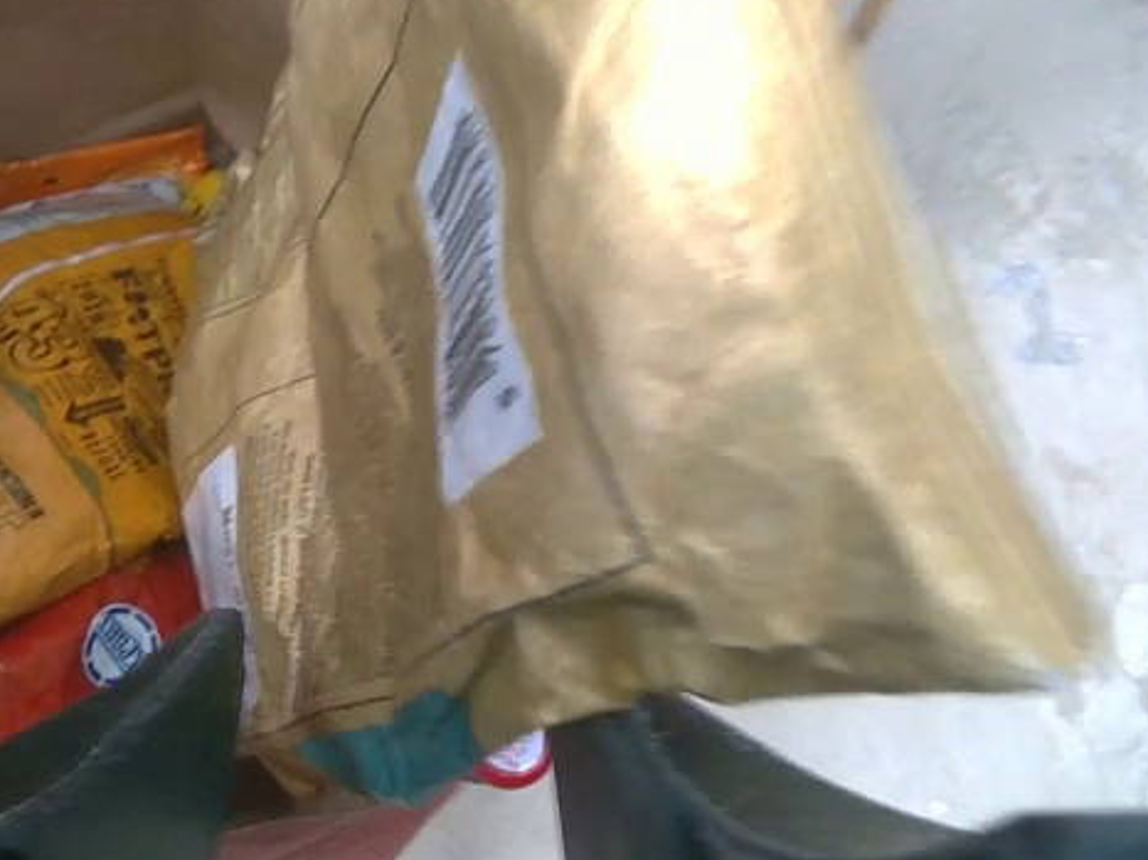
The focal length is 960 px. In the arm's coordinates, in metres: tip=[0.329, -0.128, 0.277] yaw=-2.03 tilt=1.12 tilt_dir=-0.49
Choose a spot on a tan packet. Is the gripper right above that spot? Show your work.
Tan packet: at (631, 358)
Spot straight below the gripper: (368, 701)
Gap right in the picture ≈ 0.018 m
Gap up in the picture ≈ 0.016 m
Picture right, in the arm's axes = (cos(yaw), sin(yaw)) = (cos(-2.03), sin(-2.03)) = (-0.443, -0.896)
Picture up, in the arm's axes = (-sin(yaw), cos(yaw)) = (0.896, -0.443)
Move = gap right × picture right + gap up × picture up = 0.018 × (-0.443, -0.896) + 0.016 × (0.896, -0.443) = (0.006, -0.023) m
Target = tip + move = (0.329, -0.128) + (0.006, -0.023) = (0.335, -0.151) m
Length of the move = √(0.006² + (-0.023)²) = 0.024 m
Lined up (within 0.02 m)? 0.024 ≥ 0.02, so no
